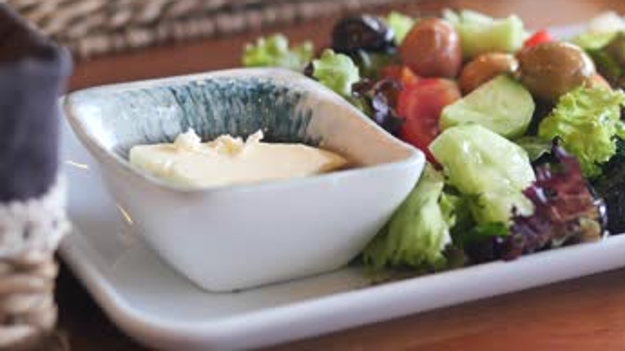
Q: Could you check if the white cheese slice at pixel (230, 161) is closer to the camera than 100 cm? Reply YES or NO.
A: YES.
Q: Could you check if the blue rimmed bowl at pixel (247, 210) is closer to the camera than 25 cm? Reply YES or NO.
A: NO.
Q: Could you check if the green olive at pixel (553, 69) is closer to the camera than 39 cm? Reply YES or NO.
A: NO.
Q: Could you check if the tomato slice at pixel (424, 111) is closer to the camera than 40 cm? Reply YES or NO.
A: NO.
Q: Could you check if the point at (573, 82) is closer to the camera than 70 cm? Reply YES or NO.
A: YES.
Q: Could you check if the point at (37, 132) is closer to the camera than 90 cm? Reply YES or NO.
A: YES.
